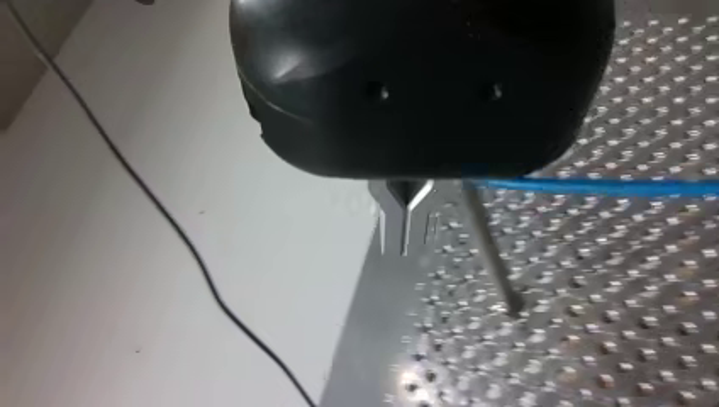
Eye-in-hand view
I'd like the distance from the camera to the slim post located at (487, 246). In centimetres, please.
26.7
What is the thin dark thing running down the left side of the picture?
It looks like a thin black cable lying across a pale surface.
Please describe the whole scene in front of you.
A rounded black housing fills the top of my view, with small pointed metal jaws below it and a slim grey rod beside them. On the right is a shiny metal surface covered in a regular pattern of small marks, crossed by a bright blue cable or tube. On the left is a smooth pale surface with a thin black cable curving over it.
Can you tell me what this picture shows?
It shows a black gripper body with small metal jaws above a slim grey post, with a studded metal surface and a blue cable on the right and a plain pale surface on the left.
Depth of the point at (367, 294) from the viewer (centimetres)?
38.2
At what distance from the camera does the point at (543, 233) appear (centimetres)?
35.7
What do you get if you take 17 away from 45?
Taking 17 away from 45 leaves 28.
